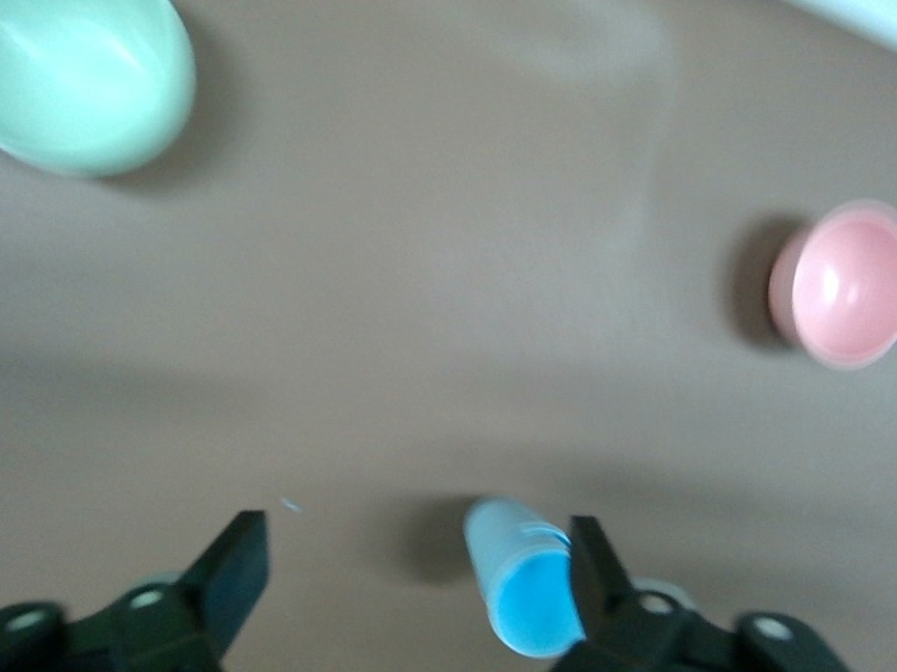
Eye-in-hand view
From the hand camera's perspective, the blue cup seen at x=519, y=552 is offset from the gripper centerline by 9 centimeters down.
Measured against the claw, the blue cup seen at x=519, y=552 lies right.
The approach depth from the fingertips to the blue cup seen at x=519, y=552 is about 17 centimeters.
